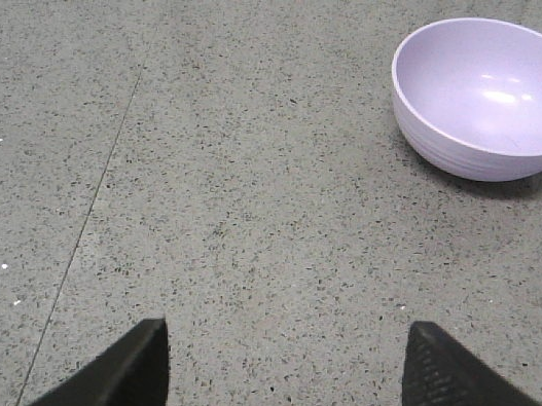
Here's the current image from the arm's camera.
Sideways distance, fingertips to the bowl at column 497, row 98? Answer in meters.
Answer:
right by 0.156 m
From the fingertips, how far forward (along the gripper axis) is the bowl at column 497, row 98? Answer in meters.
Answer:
0.286 m
